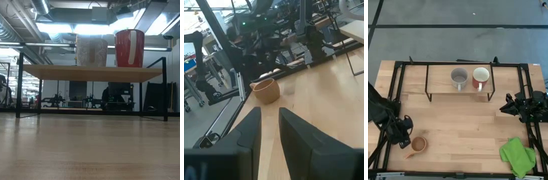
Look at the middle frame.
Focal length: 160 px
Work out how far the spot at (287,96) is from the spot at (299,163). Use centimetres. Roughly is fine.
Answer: 50cm.
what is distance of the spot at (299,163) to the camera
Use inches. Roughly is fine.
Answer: 3in.
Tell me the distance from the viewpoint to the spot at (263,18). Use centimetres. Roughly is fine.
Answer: 58cm.
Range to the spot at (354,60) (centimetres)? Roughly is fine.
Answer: 59cm.
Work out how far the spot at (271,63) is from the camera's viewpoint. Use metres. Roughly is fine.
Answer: 0.64m.
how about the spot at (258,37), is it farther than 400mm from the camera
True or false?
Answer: True.
